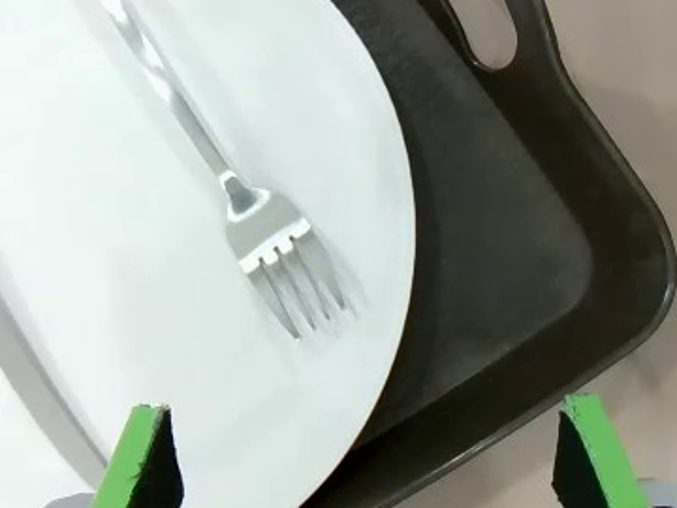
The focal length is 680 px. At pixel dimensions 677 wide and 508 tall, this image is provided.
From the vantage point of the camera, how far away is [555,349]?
21.8 centimetres

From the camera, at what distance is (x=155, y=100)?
0.24 meters

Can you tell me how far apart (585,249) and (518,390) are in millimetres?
56

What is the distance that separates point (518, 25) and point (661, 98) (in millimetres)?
66

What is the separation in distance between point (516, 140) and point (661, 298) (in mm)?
76

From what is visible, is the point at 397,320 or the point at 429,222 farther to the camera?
the point at 429,222

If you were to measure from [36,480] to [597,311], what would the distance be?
0.22 metres

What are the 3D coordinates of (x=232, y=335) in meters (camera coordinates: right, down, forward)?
(-0.036, 0.028, 0.231)

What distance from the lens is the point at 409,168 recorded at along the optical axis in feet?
0.79

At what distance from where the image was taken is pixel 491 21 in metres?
0.24

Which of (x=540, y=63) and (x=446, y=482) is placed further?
(x=446, y=482)

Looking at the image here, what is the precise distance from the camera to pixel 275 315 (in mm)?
228

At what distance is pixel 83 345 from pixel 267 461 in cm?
8.2

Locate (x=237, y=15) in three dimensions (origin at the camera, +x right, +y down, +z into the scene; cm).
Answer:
(-3.6, -8.5, 23.2)

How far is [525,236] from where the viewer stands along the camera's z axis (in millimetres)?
232

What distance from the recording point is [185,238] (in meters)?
0.24

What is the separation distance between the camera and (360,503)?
0.705 ft

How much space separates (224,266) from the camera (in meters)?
0.23

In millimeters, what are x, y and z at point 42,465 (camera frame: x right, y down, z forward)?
(-114, 82, 238)

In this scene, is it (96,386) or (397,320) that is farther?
(96,386)

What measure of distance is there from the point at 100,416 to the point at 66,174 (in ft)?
0.30
